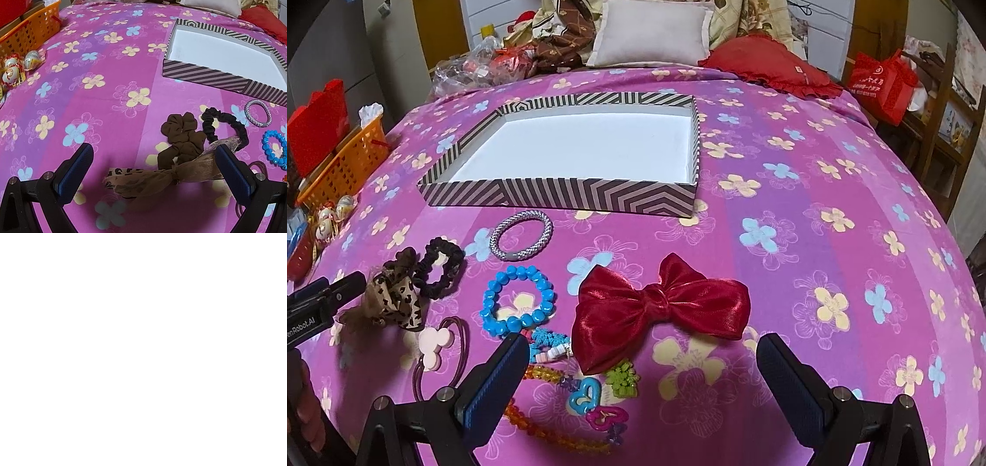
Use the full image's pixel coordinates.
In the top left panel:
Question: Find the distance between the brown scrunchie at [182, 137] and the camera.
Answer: 16.1cm

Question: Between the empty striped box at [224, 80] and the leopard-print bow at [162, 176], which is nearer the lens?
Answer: the leopard-print bow

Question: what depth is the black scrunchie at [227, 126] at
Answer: 18.4cm

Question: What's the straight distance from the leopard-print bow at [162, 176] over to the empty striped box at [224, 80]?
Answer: 18.0cm

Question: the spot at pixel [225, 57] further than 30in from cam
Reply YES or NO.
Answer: NO

